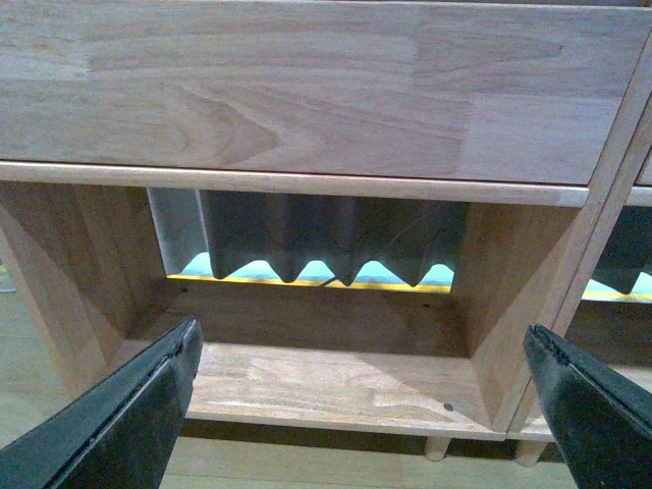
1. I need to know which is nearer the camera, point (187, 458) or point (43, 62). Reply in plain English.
Point (43, 62), by the look of it.
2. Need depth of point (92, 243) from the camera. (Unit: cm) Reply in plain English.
Depth: 55.2 centimetres.
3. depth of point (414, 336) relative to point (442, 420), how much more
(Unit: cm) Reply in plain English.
About 14.4 centimetres.
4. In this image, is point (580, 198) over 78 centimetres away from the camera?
no
